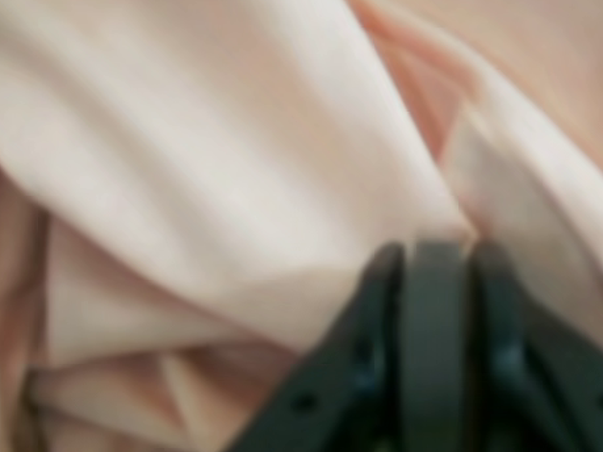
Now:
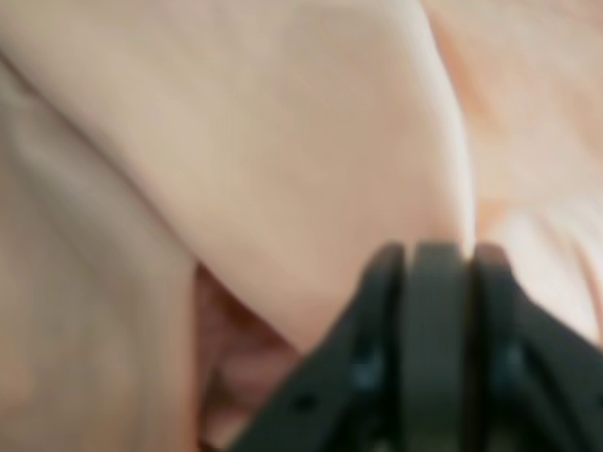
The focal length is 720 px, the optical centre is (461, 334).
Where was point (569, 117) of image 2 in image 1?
out of view
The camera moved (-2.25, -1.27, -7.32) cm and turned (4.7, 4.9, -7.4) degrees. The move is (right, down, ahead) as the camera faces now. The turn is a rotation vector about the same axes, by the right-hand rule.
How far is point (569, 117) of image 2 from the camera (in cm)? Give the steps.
In image 1: out of view, so can't triangulate
Depth by eye ≈ 16.9 cm
